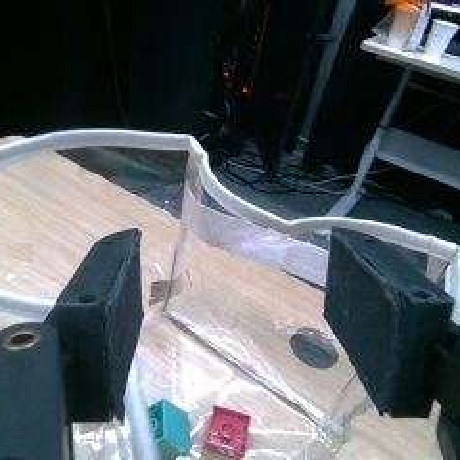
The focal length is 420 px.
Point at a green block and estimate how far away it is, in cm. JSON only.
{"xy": [169, 426], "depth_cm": 30.0}
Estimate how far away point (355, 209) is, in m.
1.87
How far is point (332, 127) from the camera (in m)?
1.89
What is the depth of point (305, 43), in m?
1.46
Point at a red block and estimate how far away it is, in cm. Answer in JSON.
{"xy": [229, 428], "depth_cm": 32.1}
